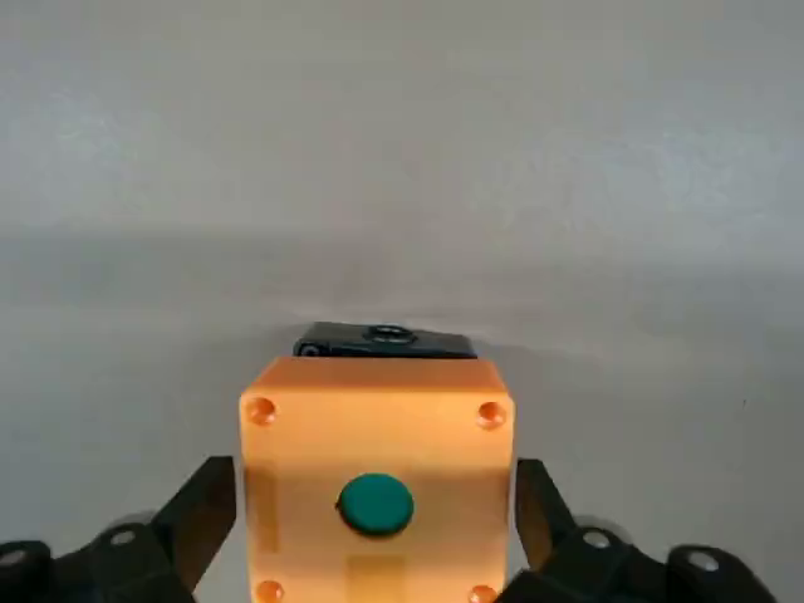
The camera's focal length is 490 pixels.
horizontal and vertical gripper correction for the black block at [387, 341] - 0 centimetres right, 3 centimetres up.
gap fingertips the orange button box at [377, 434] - 3 centimetres.
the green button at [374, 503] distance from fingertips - 2 centimetres.
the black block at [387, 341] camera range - 19 centimetres.
